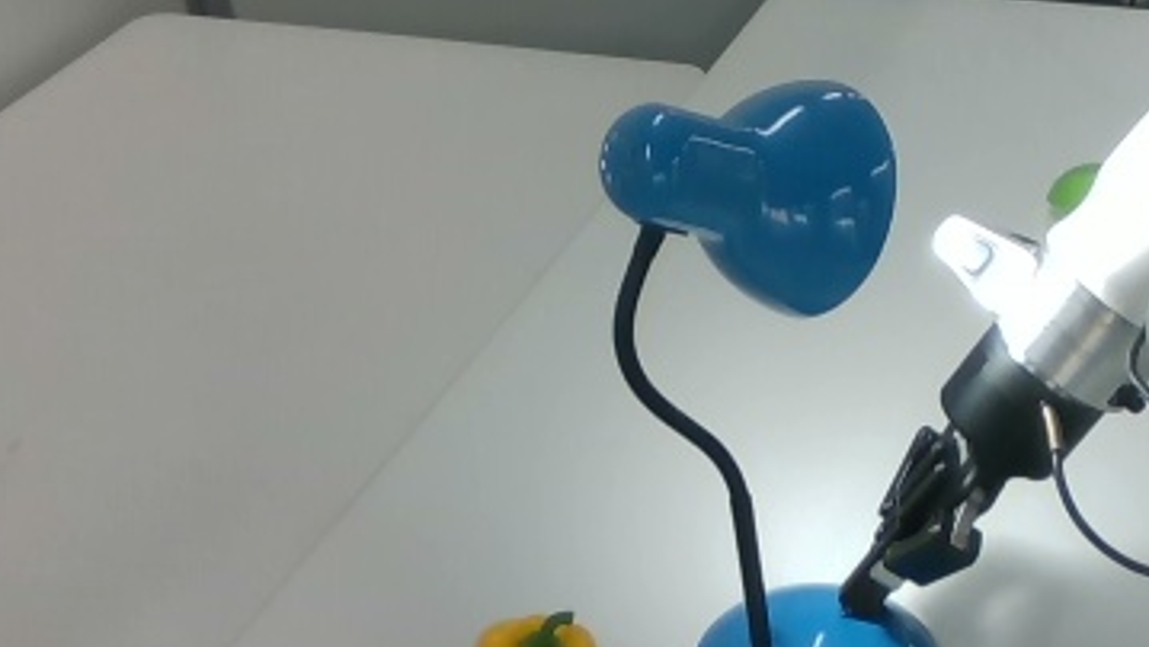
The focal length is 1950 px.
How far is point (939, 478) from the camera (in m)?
1.016
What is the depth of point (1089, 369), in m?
0.958
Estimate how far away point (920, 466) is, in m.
1.046
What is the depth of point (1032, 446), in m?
0.987
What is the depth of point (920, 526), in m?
1.035
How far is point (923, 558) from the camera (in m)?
1.005
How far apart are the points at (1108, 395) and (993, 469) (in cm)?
6.9
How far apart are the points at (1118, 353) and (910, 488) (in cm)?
14.8
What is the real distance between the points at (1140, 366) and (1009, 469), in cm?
8.4
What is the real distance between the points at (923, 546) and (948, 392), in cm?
8.1
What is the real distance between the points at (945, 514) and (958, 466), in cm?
2.6
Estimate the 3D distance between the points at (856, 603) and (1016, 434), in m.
0.141
